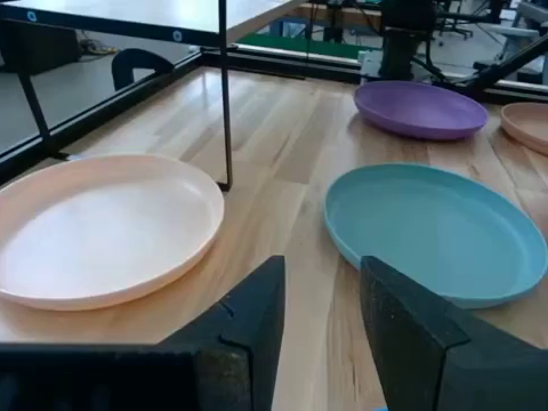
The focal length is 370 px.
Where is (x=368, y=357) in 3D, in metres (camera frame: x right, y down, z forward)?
(0.058, 0.094, 0.224)

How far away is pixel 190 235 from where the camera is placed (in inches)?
12.07

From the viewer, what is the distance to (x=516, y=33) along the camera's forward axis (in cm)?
179.7

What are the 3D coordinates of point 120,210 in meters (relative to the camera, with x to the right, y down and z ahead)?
(-0.136, 0.005, 0.335)

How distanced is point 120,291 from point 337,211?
190mm

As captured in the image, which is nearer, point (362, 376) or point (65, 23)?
point (362, 376)

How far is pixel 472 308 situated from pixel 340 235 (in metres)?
0.112

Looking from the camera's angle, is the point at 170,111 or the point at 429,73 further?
the point at 429,73

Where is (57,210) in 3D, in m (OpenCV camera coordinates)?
(-0.188, 0.005, 0.330)

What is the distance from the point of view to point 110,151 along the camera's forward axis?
42.6cm

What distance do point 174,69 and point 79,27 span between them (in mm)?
345

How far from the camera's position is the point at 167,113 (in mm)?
522

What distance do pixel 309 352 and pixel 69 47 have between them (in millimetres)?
4083

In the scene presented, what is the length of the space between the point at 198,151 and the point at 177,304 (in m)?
0.227

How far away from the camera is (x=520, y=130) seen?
496 millimetres

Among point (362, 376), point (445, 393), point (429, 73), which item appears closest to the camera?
point (445, 393)

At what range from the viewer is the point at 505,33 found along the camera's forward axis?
5.958ft

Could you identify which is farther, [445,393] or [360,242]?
[360,242]

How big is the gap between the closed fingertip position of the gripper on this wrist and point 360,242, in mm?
207

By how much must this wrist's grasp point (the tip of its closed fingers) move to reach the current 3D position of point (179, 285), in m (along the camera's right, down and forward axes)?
(-0.083, 0.037, 0.157)

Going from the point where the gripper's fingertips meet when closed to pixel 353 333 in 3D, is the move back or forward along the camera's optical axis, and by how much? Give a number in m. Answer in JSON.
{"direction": "forward", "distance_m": 0.129}

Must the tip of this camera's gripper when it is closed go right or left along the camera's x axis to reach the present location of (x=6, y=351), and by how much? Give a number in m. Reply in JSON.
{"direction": "left", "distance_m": 0.041}

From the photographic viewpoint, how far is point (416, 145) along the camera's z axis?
477mm

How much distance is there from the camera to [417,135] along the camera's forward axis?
48.1cm

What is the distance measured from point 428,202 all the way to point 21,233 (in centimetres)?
36.2

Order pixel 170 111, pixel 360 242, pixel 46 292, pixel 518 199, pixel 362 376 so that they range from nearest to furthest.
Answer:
pixel 362 376
pixel 46 292
pixel 360 242
pixel 518 199
pixel 170 111

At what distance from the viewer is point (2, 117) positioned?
8.196ft
